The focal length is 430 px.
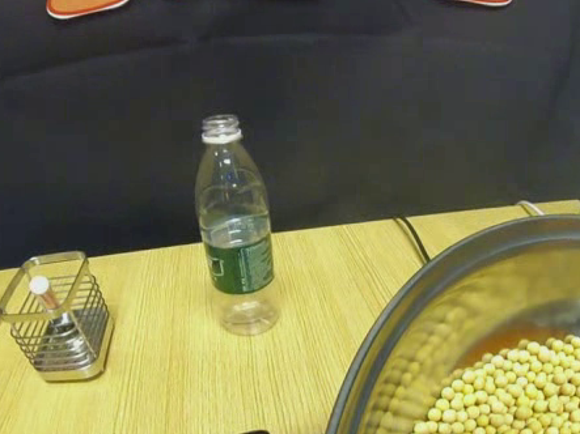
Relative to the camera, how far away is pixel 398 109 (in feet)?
1.83

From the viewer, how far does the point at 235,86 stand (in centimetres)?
51.6

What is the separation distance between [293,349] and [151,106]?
1.335ft

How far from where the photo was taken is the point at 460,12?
487 mm

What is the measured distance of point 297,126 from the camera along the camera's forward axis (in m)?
0.55

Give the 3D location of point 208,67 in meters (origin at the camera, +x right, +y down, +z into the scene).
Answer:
(-0.101, -0.220, 0.494)

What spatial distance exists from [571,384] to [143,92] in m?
0.55

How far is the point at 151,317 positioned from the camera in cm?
28.1

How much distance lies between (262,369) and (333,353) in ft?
0.15

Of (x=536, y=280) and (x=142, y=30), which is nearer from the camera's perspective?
(x=536, y=280)

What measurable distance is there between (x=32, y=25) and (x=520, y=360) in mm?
632

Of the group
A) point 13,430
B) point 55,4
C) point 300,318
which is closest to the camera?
point 13,430

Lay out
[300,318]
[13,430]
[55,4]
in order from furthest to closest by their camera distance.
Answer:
[55,4] → [300,318] → [13,430]

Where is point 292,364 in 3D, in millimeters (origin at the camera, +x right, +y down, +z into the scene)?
(2, 103, 240)

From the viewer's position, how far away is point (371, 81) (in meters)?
0.54

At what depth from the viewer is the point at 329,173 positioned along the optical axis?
0.56 metres

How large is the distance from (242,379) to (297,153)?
39.3 centimetres

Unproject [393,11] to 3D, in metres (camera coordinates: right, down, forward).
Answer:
(0.141, -0.322, 0.489)

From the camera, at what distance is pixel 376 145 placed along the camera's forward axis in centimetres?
56.8

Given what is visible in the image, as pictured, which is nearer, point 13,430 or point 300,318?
point 13,430

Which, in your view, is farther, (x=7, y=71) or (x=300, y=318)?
(x=7, y=71)

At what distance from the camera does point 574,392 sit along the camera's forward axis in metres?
0.16

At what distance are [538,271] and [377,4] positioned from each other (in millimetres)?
471
